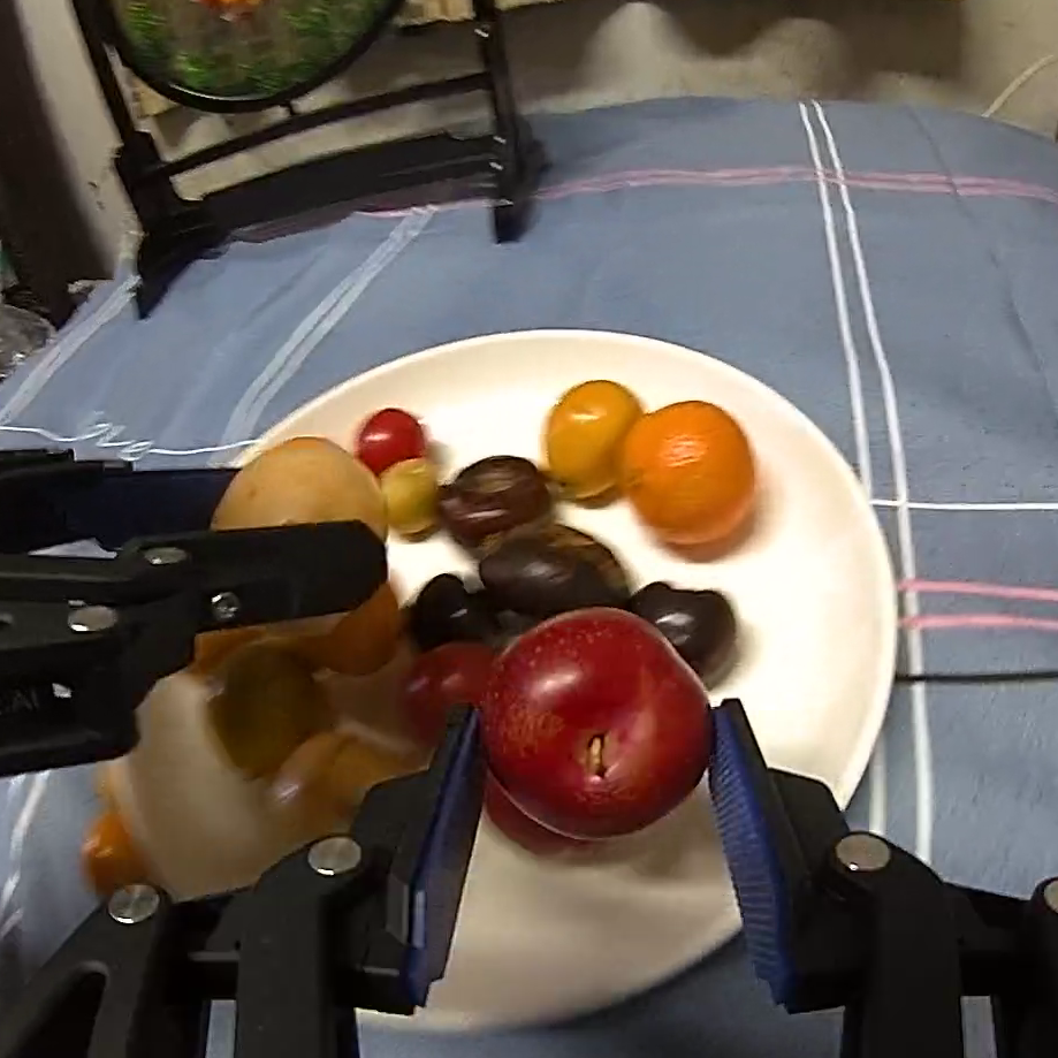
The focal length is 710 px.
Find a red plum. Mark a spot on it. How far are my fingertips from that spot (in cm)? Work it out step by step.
Where the fingertips would meet: at (608, 737), depth: about 12.9 cm
Red plum: at (592, 716), depth: about 10.4 cm
Forward = object depth - fingertip depth = 10.4 - 12.9 = -2.5 cm
Right of the fingertips: about -0.3 cm
Down from the fingertips: about -1.0 cm
Distance = sqrt(forward^2 + right^2 + down^2) = sqrt((-2.5)^2 + (-0.3)^2 + (-1.0)^2) = 2.7 cm
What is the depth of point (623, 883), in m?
0.167
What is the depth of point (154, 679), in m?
0.087
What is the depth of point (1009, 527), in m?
0.216
